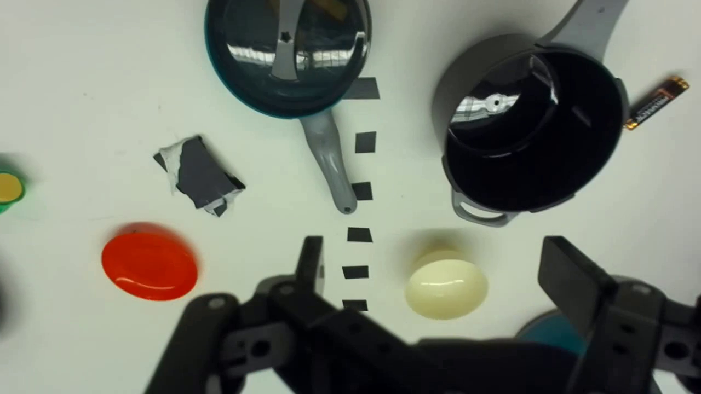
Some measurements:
(1) Is the pale yellow bowl seen at 446,290 found to the left or right of the battery seen at 657,103 in this wrist-cam image?
Solution: Left
(2) one word, left or right: which side of the red plate seen at 149,265 is the pale yellow bowl seen at 446,290 on in the picture?
Solution: Right
(3) Would the robot find the pale yellow bowl seen at 446,290 too wide for its fingers, which open to 3.8 centimeters? Answer yes or no.
Solution: Yes
(4) Considering the gripper fingers open to 6 centimeters, is the red plate seen at 149,265 narrow enough to fit between them? Answer yes or no.
Solution: No
(5) To land on the battery seen at 657,103, should the red plate seen at 149,265 move up or down on screen?
Solution: Up
(6) With the battery seen at 657,103 as the fixed target, is the pale yellow bowl seen at 446,290 moved down or up in the image?
Solution: Up
